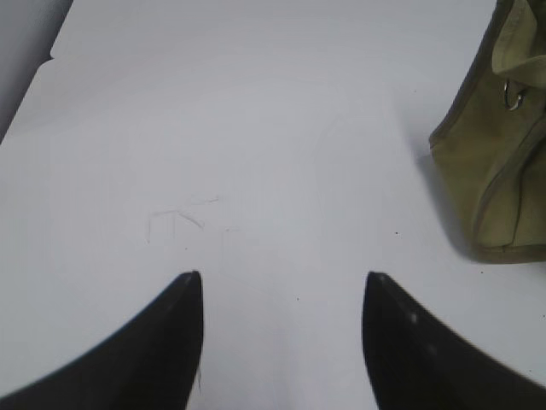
Q1. teleop check: sideways distance from claw to the bag located at (488, 149)? Answer in inches. Format: JSON Use signs: + is right.
A1. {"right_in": 5.7}

Q2. How far is the bag located at (488, 149) beyond where the jaws currently end, along the gripper axis? Answer in inches. Format: JSON
A2. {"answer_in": 7.3}

